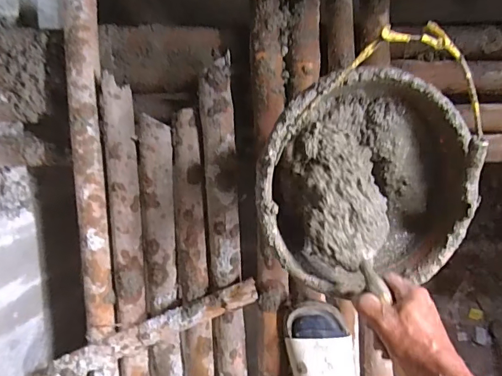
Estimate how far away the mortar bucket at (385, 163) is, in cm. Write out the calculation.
Edges: (385, 25), (385, 301)
True span ~ 34.3 cm
Span in pixels = 301 - 25 = 276 px
Focal length ~ 420 px
Distance = focal length * true span / span in pixels = 420 * 34.3 / 276 = 52.2 cm
